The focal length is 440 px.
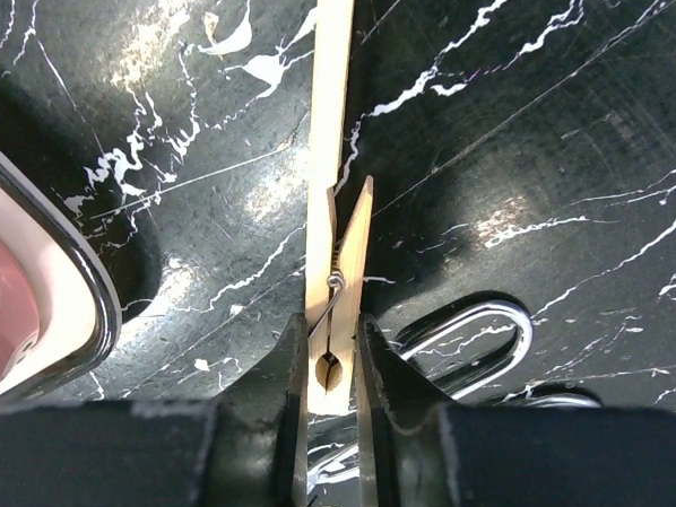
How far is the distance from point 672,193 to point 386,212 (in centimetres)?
7.4

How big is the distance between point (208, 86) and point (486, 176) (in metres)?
0.08

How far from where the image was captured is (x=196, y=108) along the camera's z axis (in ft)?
0.40

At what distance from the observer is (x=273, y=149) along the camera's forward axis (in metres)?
0.12

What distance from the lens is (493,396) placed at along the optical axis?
160 mm

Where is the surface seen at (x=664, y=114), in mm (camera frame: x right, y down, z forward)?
(77, -33, 105)

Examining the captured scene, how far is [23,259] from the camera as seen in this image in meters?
0.15

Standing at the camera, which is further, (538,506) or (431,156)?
(431,156)

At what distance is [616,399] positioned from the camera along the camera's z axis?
0.501 feet

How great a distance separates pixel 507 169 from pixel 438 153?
19mm

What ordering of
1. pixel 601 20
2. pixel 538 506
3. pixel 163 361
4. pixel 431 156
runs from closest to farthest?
pixel 538 506 → pixel 601 20 → pixel 431 156 → pixel 163 361

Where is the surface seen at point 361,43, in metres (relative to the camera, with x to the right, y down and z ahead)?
(0.006, -0.051, 0.107)

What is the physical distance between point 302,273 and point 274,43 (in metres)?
0.07

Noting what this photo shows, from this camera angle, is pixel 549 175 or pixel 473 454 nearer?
pixel 473 454

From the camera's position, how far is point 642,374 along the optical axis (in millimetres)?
145

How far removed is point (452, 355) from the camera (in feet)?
0.50

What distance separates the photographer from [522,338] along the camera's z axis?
0.14 metres
